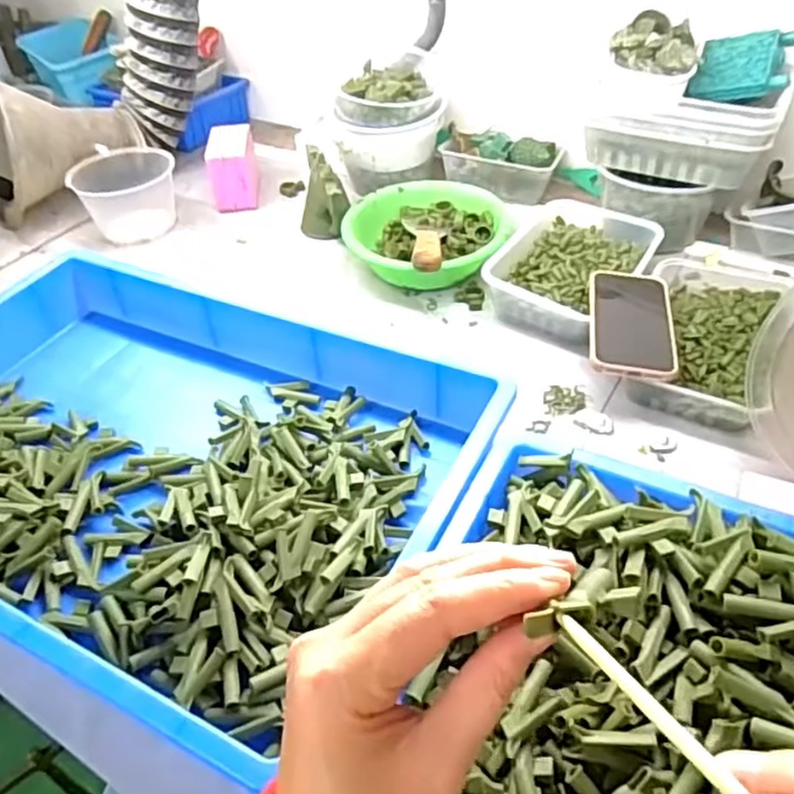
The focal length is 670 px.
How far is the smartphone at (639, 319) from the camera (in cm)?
67.8
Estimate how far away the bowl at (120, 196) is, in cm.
98.2
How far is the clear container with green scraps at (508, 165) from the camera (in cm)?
97.8
